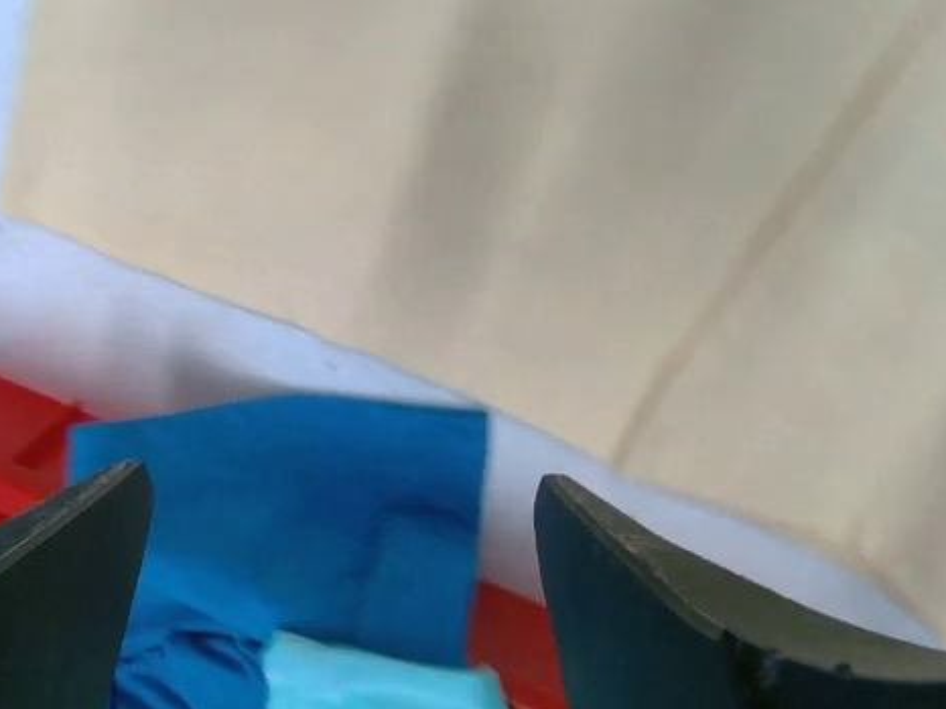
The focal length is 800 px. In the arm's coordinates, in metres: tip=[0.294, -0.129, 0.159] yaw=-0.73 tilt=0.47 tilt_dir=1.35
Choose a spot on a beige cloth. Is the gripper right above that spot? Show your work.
Beige cloth: at (650, 173)
Where the gripper would land: (458, 256)
Error right in the picture ~ 0.059 m
Error up in the picture ~ 0.031 m
Picture right, in the arm's axes = (cos(yaw), sin(yaw)) = (cos(-0.73), sin(-0.73)) = (0.745, -0.667)
Picture up, in the arm's axes = (-sin(yaw), cos(yaw)) = (0.667, 0.745)
Move = error right * picture right + error up * picture up = 0.059 * (0.745, -0.667) + 0.031 * (0.667, 0.745) = (0.065, -0.016) m
New position = tip + move = (0.294, -0.129) + (0.065, -0.016) = (0.359, -0.145) m
Distance to move = sqrt(0.065**2 + (-0.016)**2) = 0.067 m
Lined up (within 0.02 m)? 0.067 >= 0.02, so no
